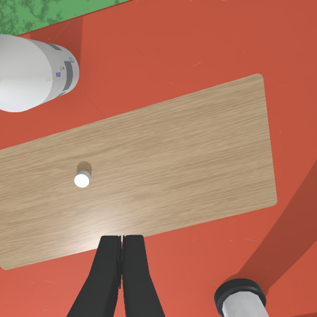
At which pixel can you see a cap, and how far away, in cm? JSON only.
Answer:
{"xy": [82, 179], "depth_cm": 36.7}

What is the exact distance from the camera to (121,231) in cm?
42.0

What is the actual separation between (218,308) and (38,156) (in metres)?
0.414

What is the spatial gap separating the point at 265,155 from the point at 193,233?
170mm

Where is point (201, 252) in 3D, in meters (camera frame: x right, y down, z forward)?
(0.075, 0.163, 0.446)

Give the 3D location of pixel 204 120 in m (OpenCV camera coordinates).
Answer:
(0.065, -0.054, 0.362)

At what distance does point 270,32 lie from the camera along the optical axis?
12.91 inches

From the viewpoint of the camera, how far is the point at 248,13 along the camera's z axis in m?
0.318

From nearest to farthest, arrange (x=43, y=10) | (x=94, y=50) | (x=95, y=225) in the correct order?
(x=94, y=50) < (x=95, y=225) < (x=43, y=10)

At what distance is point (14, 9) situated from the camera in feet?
3.122

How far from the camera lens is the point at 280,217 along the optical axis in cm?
43.1

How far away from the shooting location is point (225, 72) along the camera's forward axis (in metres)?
0.341

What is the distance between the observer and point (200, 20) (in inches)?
12.45

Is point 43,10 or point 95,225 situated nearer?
point 95,225

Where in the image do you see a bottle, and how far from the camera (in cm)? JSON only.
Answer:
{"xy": [11, 73], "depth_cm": 17.6}

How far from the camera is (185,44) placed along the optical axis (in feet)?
1.066

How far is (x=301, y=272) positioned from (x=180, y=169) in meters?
0.306

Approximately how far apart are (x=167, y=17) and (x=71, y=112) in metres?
0.175

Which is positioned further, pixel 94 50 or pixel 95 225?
pixel 95 225
